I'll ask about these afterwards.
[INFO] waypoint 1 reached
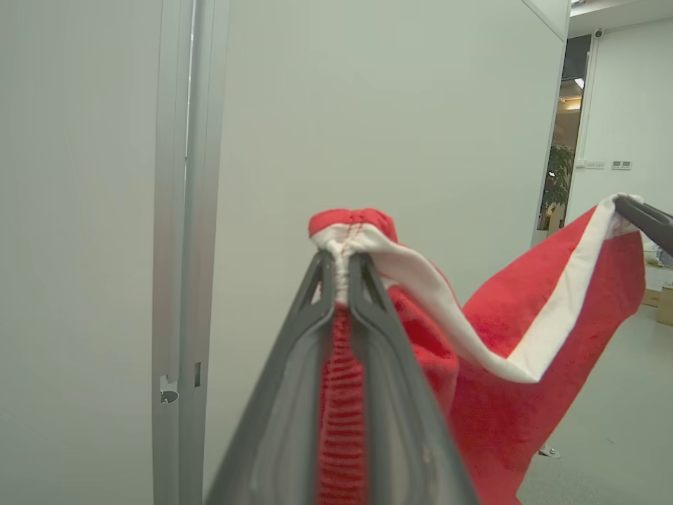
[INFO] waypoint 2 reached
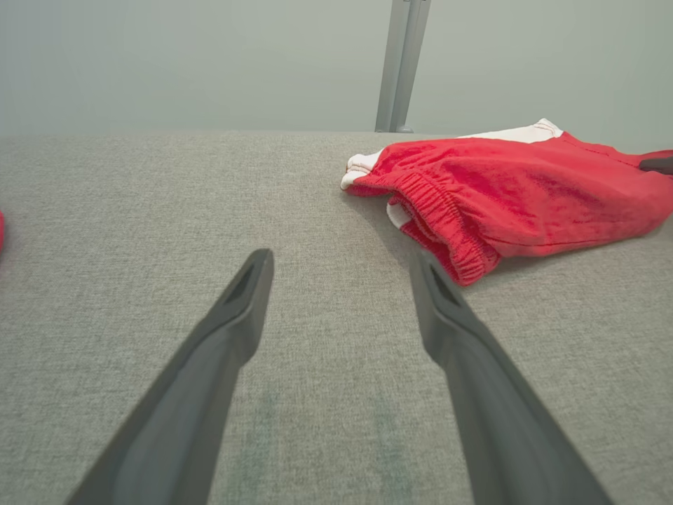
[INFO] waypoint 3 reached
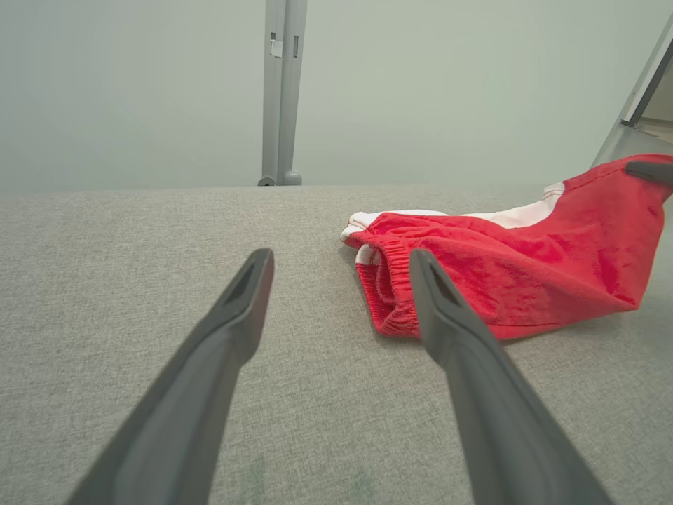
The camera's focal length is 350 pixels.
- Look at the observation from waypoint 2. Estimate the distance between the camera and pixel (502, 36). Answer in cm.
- The camera is separated from pixel (502, 36) by 61.7 centimeters.
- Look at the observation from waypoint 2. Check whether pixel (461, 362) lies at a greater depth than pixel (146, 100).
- No.
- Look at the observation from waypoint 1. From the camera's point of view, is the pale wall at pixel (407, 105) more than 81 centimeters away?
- No.
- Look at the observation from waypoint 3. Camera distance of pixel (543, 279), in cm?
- The photo places pixel (543, 279) at a depth of 23.3 centimeters.
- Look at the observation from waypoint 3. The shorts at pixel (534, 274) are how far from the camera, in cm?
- In camera coordinates, the shorts at pixel (534, 274) have a depth of 23.2 centimeters.
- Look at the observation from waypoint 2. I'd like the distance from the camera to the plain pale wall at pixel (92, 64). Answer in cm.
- The z-distance from the camera to the plain pale wall at pixel (92, 64) is 54.6 centimeters.
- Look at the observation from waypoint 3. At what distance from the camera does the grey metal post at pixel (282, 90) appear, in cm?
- Relative to the camera, the grey metal post at pixel (282, 90) sits at a depth of 63.5 centimeters.
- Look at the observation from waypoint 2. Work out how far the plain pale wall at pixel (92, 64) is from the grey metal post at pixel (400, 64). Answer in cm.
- The Euclidean distance from the plain pale wall at pixel (92, 64) to the grey metal post at pixel (400, 64) measures 53.8 centimeters.
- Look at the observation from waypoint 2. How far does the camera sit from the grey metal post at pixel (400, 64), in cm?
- The z-distance from the camera to the grey metal post at pixel (400, 64) is 62.7 centimeters.
